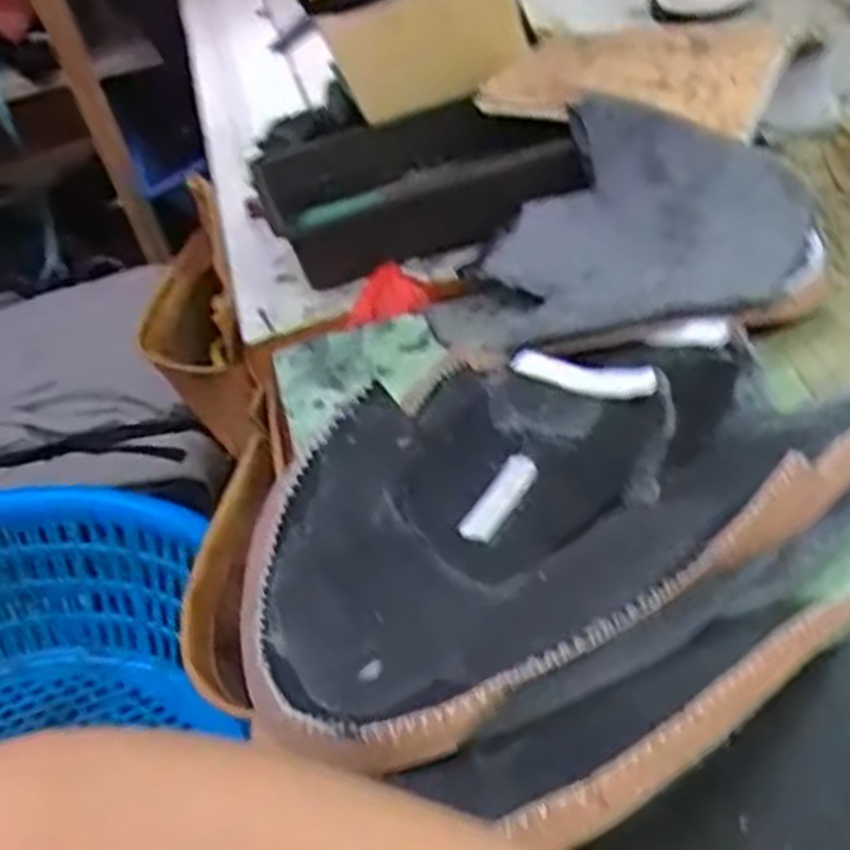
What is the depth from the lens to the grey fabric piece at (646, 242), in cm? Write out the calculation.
Edge pixels: (428, 319), (813, 200)
Real span across the view: about 23.9 cm
Span in the image = sqrt((813 - 428)^2 + (319 - 200)^2) = 403 px
Focal length: about 980 px
Distance from the camera = focal length * real span / span in the image = 980 * 23.9 / 403 = 58.1 cm
